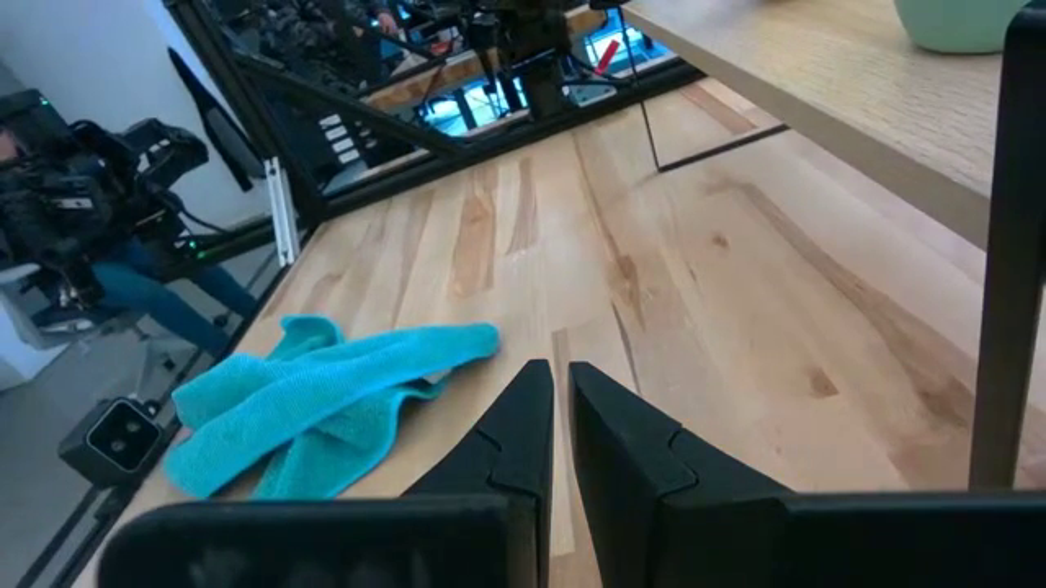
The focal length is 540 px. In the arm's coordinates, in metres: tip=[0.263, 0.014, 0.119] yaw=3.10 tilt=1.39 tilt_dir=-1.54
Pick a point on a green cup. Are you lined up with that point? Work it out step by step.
Green cup: at (950, 25)
Where the gripper would land if lowered vertically: below the picture
Offset right in the picture ~ 0.115 m
Offset up in the picture ~ 0.070 m
Picture right, in the arm's axes = (cos(yaw), sin(yaw)) = (cos(3.10), sin(3.10)) = (-0.999, 0.042)
Picture up, in the arm's axes = (-sin(yaw), cos(yaw)) = (-0.042, -0.999)
Move = offset right * picture right + offset up * picture up = 0.115 * (-0.999, 0.042) + 0.070 * (-0.042, -0.999) = (-0.118, -0.065) m
Goal = tip + move = (0.263, 0.014) + (-0.118, -0.065) = (0.145, -0.051) m
Distance to move = sqrt((-0.118)**2 + (-0.065)**2) = 0.135 m
Lined up (within 0.02 m)? 0.135 >= 0.02, so no
